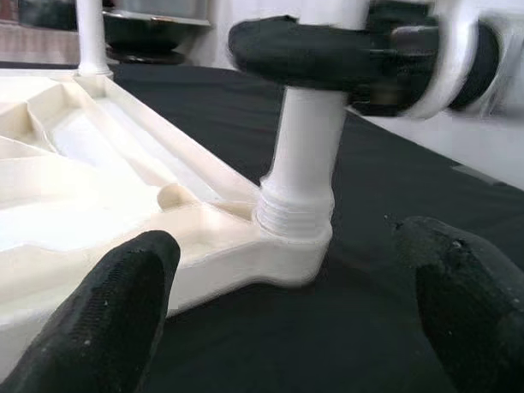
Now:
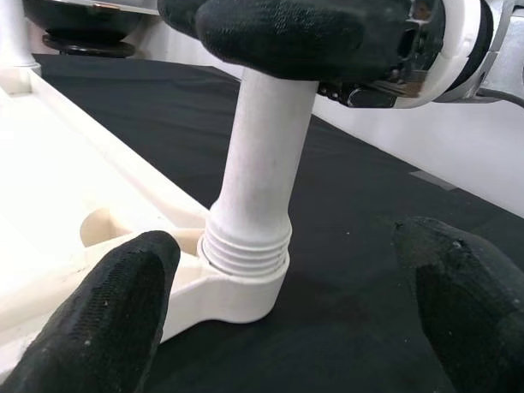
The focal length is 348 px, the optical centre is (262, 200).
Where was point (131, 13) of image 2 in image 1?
[183, 24]
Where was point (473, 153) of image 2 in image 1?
[517, 147]
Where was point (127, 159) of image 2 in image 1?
[189, 149]
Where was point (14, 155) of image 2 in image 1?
[99, 146]
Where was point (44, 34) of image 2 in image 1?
[107, 47]
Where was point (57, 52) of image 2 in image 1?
[118, 62]
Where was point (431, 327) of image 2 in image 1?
on the gripper
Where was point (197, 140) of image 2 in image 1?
[246, 136]
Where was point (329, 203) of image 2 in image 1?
[368, 191]
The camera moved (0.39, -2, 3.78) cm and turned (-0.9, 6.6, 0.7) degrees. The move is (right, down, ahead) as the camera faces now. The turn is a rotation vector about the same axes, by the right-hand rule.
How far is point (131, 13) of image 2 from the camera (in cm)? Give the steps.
In image 1: (183, 24)
Lens distortion: small
Without the rotation = (183, 24) rotated by (0.9, -6.6, -0.7) degrees = (136, 12)
Shift in x = 136 - 131 = 5 px, too small to triangulate
Depth ≈ 97.1 cm
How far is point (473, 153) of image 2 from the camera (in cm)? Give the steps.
In image 1: (517, 147)
Lens distortion: small
Without the rotation = (517, 147) rotated by (0.9, -6.6, -0.7) degrees = (460, 143)
Shift in x = 460 - 473 = -13 px
Pixels from centre = 460 - 262 = 198 px
Depth = (focal length * move right - pixels from centre * move ahead) / shift = (348 * 0.39 - 198 * 3.78) / (-13) = (135.72 - 748.44) / (-13) = -612.72 / (-13) = 47.1 cm
